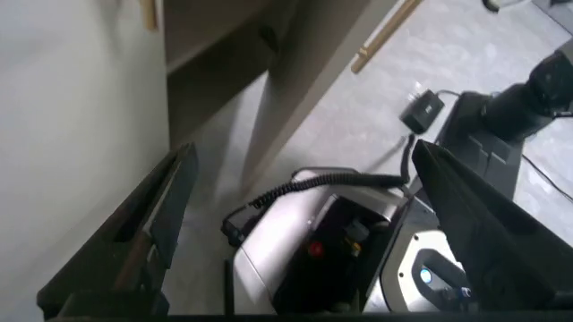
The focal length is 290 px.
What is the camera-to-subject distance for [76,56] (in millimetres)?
198

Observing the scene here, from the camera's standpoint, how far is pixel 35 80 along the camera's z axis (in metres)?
0.184

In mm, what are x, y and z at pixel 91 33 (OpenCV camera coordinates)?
(-132, -89, 195)

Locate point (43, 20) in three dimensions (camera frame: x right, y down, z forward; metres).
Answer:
(-0.134, -0.079, 0.159)

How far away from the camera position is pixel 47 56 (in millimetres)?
178

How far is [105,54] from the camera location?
8.68 inches

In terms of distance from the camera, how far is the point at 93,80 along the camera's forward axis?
232 mm

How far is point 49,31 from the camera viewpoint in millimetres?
167

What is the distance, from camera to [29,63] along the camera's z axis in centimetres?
17.0

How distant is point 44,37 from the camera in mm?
166

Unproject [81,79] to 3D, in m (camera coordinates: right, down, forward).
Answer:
(-0.155, -0.065, 0.220)

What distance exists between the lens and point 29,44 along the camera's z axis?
16.1 centimetres
